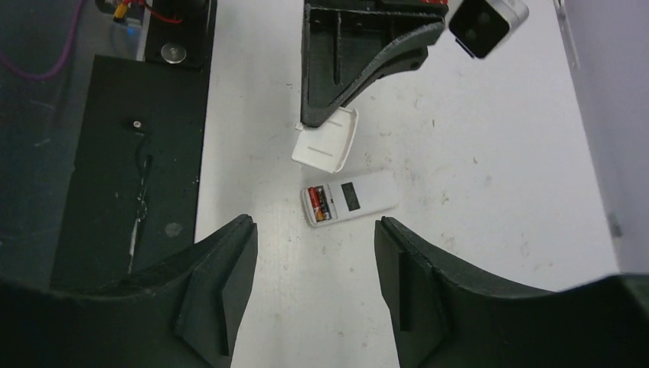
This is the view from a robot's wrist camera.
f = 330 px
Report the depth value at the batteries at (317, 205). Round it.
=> Looking through the camera, the batteries at (317, 205) is about 43 centimetres away.
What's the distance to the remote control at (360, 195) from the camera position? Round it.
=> From where the picture was taken, the remote control at (360, 195) is about 44 centimetres away.
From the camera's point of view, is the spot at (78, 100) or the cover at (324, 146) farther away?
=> Comparing the spot at (78, 100) and the cover at (324, 146), the more distant object is the spot at (78, 100).
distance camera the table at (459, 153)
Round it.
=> Measured from the camera, the table at (459, 153) is 54 centimetres away.
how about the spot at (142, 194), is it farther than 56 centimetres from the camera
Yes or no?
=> no
